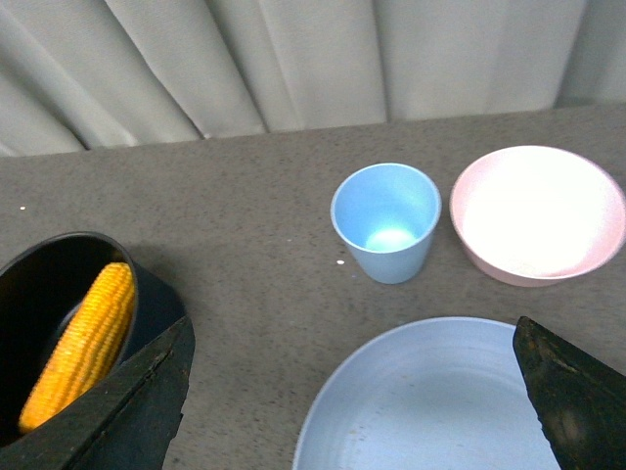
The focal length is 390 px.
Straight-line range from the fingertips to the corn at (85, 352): 30.5 cm.
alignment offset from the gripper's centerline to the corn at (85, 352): Left by 19.8 cm, down by 17.3 cm.
